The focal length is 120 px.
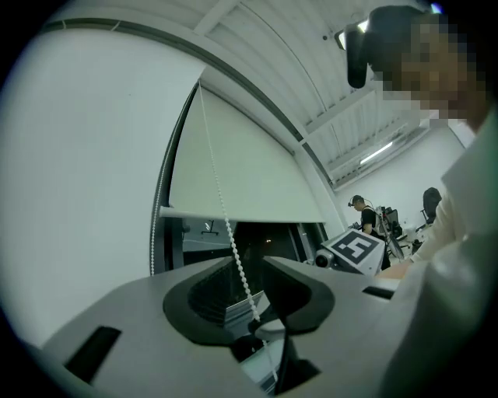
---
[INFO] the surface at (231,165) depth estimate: 460 millimeters
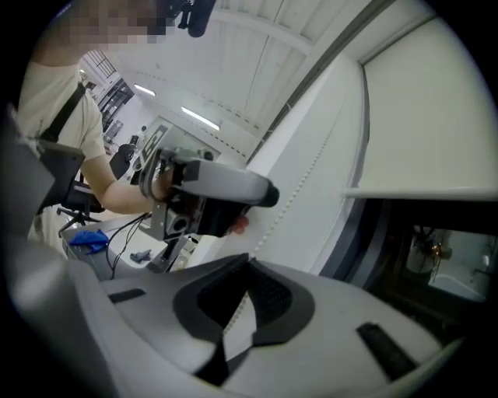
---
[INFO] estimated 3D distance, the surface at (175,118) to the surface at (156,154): 5154 millimeters
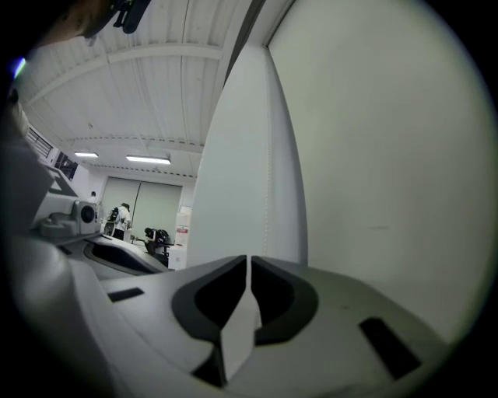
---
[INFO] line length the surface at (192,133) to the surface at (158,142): 875 millimeters
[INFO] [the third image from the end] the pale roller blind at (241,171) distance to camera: 482 millimeters
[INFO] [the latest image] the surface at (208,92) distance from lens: 1171 millimeters
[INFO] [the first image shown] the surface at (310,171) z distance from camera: 1309 millimeters
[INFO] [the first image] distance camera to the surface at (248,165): 549 millimeters
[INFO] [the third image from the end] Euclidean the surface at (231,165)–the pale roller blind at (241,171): 48 millimeters
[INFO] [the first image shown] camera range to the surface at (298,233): 651 millimeters
